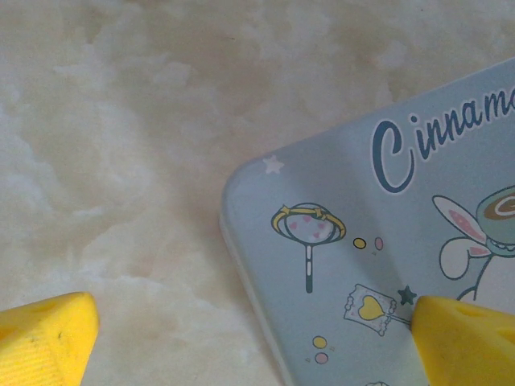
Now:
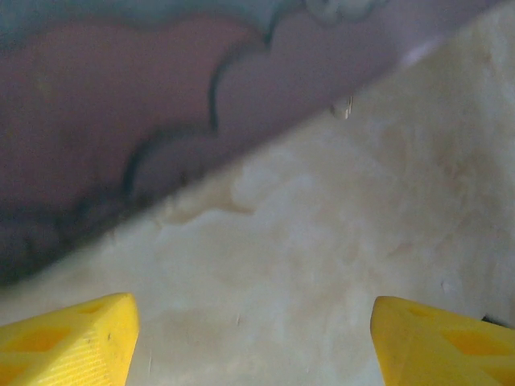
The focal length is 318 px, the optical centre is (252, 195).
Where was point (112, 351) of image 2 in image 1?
on the gripper
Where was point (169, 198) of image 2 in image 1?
out of view
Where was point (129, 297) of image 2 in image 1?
on the gripper
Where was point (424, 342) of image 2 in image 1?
on the gripper
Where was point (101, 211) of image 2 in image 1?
out of view
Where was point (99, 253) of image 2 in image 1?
out of view
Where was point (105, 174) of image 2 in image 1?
out of view
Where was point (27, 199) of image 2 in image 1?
out of view
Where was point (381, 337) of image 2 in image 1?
on the gripper
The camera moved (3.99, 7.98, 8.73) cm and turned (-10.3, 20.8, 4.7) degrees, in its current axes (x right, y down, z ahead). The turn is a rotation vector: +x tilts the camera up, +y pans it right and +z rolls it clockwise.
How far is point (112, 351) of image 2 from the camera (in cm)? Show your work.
Same point in image 1: it moves with the camera, so can't triangulate
Depth ≈ 7.8 cm
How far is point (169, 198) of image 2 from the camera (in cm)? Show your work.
Same point in image 1: out of view, so can't triangulate
Depth ≈ 10.6 cm
